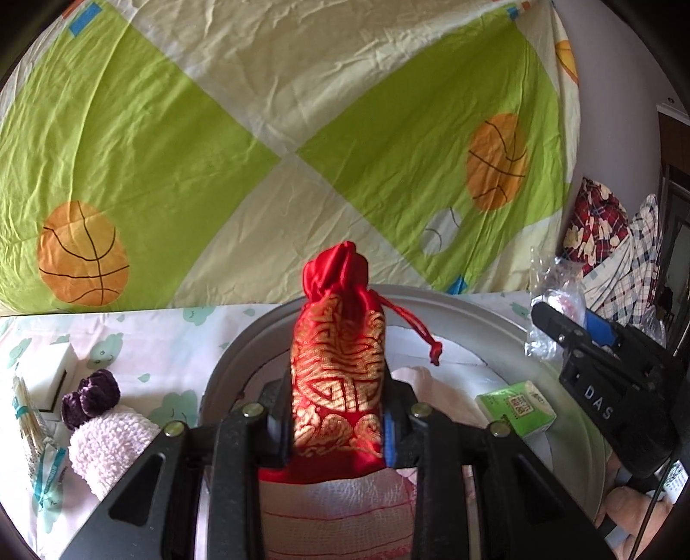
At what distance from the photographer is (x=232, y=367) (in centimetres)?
14.9

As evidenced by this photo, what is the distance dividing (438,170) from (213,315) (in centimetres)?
32.2

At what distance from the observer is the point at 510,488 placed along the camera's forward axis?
4.2cm

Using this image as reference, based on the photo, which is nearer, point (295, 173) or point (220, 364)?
point (220, 364)

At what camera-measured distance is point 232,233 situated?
0.859 feet

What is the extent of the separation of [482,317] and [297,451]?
0.733ft

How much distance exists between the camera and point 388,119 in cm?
23.6

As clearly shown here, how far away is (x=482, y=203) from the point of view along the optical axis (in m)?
0.324

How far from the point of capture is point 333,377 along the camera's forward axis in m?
0.086

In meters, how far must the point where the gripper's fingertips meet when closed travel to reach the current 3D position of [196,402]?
0.136

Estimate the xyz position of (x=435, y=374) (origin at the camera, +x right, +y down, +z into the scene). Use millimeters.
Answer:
(94, 77, 232)

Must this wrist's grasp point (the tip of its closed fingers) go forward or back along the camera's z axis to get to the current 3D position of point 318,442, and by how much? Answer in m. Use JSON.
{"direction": "back", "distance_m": 0.056}

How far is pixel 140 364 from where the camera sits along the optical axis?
199 mm

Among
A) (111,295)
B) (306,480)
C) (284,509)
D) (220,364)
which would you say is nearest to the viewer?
(306,480)

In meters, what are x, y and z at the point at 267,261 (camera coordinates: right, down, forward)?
(-0.081, -0.039, 0.297)

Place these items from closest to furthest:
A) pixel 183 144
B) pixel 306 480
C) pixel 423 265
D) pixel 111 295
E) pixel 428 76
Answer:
pixel 306 480 < pixel 183 144 < pixel 428 76 < pixel 111 295 < pixel 423 265

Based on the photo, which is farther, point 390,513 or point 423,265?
point 423,265

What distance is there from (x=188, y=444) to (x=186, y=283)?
0.849 feet

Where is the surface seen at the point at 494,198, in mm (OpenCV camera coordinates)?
(236, -144, 325)

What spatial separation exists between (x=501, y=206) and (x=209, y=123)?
40.0 centimetres

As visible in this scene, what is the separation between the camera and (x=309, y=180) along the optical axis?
0.255m

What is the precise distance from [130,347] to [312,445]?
0.255 metres

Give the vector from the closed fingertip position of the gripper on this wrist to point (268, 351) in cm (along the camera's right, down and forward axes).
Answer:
(-5.5, 1.1, 7.0)

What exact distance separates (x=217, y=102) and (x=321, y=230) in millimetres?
181

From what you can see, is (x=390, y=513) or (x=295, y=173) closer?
(x=390, y=513)

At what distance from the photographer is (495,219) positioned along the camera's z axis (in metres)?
0.345

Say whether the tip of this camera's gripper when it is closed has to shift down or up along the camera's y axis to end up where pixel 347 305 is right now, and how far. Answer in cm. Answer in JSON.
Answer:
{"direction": "up", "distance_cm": 3.0}
